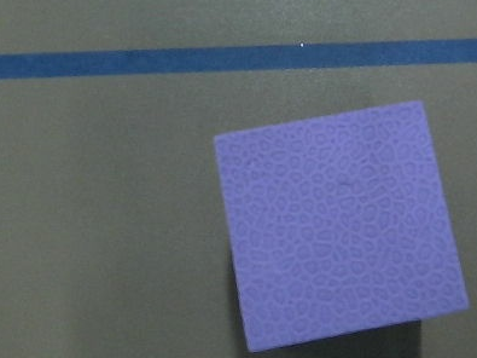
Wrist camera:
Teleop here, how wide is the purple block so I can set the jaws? 60 mm
